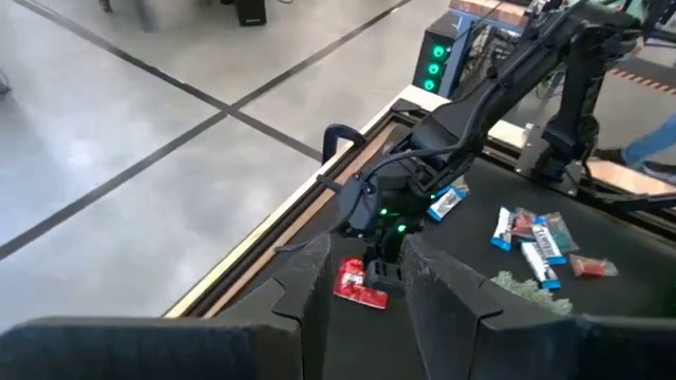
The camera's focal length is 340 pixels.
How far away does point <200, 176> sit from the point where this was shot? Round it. 1.88m.
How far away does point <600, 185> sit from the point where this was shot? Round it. 0.71m.
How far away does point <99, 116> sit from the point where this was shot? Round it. 2.19m.
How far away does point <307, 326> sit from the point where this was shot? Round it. 0.06m.
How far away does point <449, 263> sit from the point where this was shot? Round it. 0.08m.
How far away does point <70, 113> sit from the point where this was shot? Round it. 2.20m.
